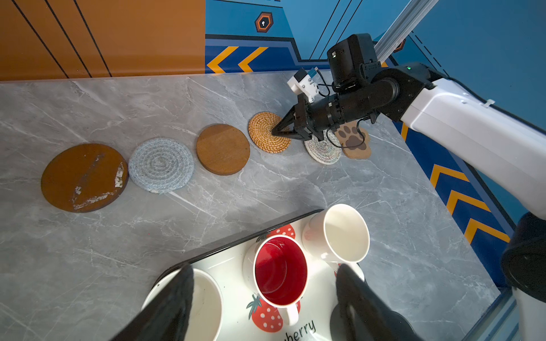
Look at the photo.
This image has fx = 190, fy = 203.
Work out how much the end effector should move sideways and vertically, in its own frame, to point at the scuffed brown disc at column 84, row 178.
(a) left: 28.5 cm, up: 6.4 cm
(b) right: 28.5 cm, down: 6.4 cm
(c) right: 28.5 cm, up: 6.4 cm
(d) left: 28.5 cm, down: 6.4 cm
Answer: d
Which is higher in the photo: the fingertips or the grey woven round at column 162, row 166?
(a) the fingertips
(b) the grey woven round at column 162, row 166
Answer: b
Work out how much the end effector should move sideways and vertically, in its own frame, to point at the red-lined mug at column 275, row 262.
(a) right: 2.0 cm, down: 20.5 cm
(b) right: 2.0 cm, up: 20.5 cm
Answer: a
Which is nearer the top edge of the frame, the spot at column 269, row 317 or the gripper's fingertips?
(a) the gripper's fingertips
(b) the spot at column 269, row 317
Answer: a
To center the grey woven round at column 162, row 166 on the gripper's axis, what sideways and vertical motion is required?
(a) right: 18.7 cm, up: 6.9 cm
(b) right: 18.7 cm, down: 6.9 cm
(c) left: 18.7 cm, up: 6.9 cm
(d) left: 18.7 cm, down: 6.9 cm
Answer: d
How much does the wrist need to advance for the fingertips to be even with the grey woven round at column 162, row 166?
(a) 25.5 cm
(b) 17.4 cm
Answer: a
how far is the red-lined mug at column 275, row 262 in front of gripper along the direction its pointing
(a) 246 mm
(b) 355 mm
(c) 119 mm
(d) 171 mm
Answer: d
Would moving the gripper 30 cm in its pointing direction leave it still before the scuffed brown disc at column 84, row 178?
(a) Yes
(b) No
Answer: b
